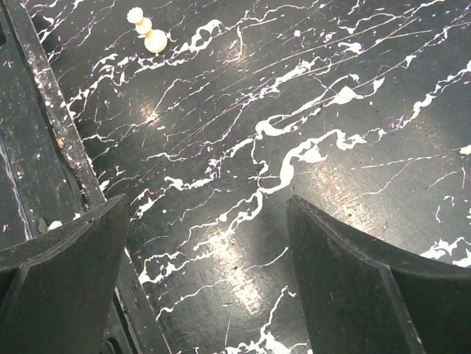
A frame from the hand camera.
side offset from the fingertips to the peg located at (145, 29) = 6.5 centimeters left
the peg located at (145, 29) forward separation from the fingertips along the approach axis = 23.3 centimeters
